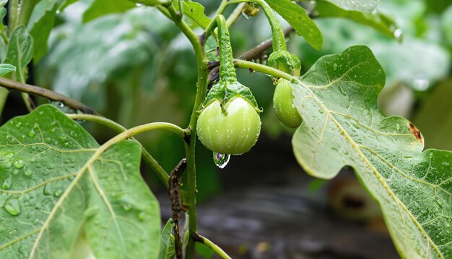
Can you estimate how wide the round green fruit at (229,126) actually is (inches)?

My estimate is 1.5 inches.

How long is the fruit stem at (225,52) (inches)?

around 1.6 inches

width of the plant stem at (122,129) (inches)?

Around 0.2 inches across.

How wide does the fruit stem at (225,52) measure (inches)?

Maybe 0.3 inches.

Checking: how far is the fruit stem at (225,52) from my camera right now (inches)?

Depth: 18.8 inches.

Determine the length of the green calyx at (227,74). I need it in inches.

It comes to about 2.4 inches.

